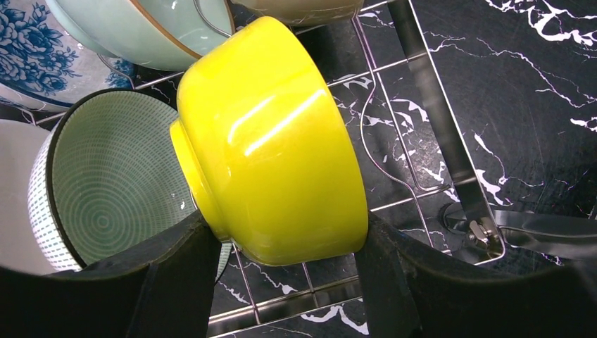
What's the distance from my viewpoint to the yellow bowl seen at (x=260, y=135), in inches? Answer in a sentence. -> The range from the camera to the yellow bowl seen at (x=260, y=135) is 3.7 in.
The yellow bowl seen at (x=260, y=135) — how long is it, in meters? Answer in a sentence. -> The actual length of the yellow bowl seen at (x=260, y=135) is close to 0.086 m.
